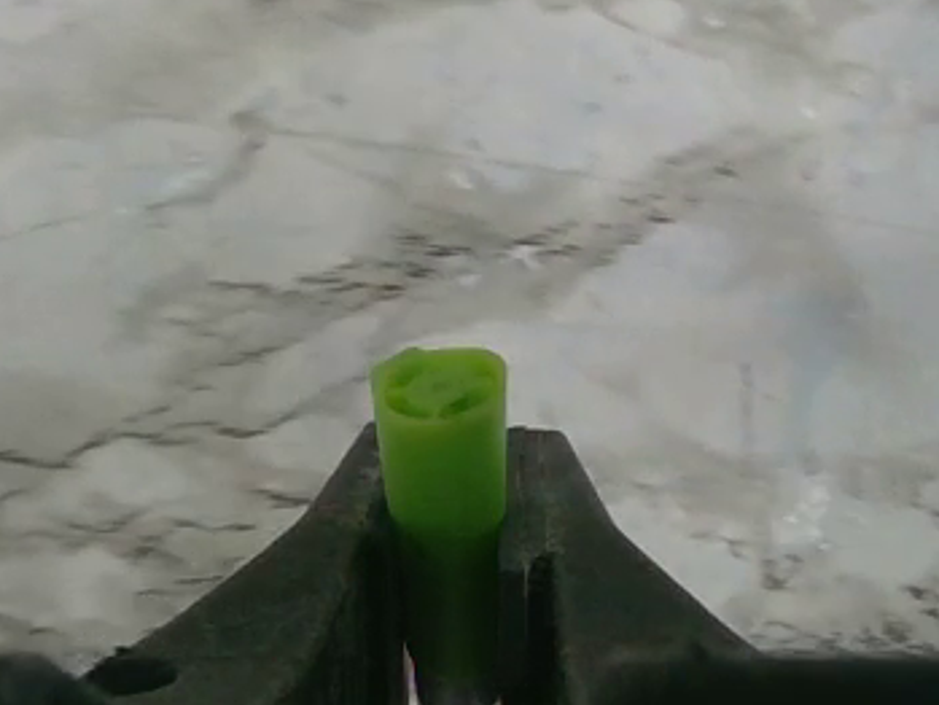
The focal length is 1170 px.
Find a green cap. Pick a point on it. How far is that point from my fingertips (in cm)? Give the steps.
Where the fingertips would meet: pixel (468, 448), depth ~ 14.9 cm
Green cap: pixel (439, 388), depth ~ 11.1 cm
Forward = object depth - fingertip depth = 11.1 - 14.9 = -3.8 cm
Right of the fingertips ~ -0.1 cm
Down from the fingertips ~ -1.0 cm
Straight-line distance = sqrt(forward**2 + right**2 + down**2) = sqrt((-3.8)**2 + (-0.1)**2 + (-1.0)**2) = 3.9 cm
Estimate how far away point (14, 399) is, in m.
0.23
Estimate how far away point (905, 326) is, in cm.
22.8
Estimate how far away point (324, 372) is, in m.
0.23
